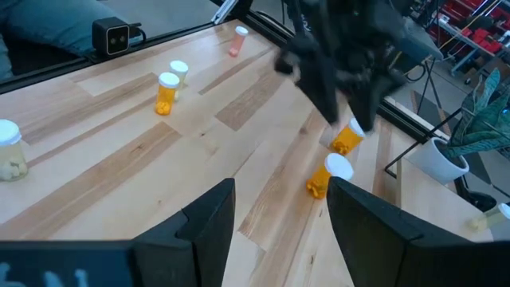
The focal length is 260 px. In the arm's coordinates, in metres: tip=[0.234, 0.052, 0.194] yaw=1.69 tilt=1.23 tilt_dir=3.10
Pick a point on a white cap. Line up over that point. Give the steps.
White cap: at (9, 130)
Spot straight below the gripper: below the picture
Error right in the picture ≈ -0.181 m
Error up in the picture ≈ 0.099 m
Picture right, in the arm's axes = (cos(yaw), sin(yaw)) = (cos(1.69), sin(1.69)) = (-0.119, 0.993)
Picture up, in the arm's axes = (-sin(yaw), cos(yaw)) = (-0.993, -0.119)
Move = error right · picture right + error up · picture up = -0.181 · (-0.119, 0.993) + 0.099 · (-0.993, -0.119) = (-0.077, -0.192) m
New position = tip + move = (0.234, 0.052) + (-0.077, -0.192) = (0.157, -0.140) m
Distance to move = √((-0.077)² + (-0.192)²) = 0.207 m
Lined up to begin with (within 0.02 m)? 0.207 ≥ 0.02, so no
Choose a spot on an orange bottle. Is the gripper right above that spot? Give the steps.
Orange bottle: at (169, 80)
Spot straight below the gripper: below the picture
Error right in the picture ≈ -0.086 m
Error up in the picture ≈ 0.247 m
Picture right, in the arm's axes = (cos(yaw), sin(yaw)) = (cos(1.69), sin(1.69)) = (-0.119, 0.993)
Picture up, in the arm's axes = (-sin(yaw), cos(yaw)) = (-0.993, -0.119)
Move = error right · picture right + error up · picture up = -0.086 · (-0.119, 0.993) + 0.247 · (-0.993, -0.119) = (-0.235, -0.115) m
New position = tip + move = (0.234, 0.052) + (-0.235, -0.115) = (-0.001, -0.063) m
Distance to move = √((-0.235)² + (-0.115)²) = 0.262 m
Lined up (within 0.02 m)? 0.262 ≥ 0.02, so no
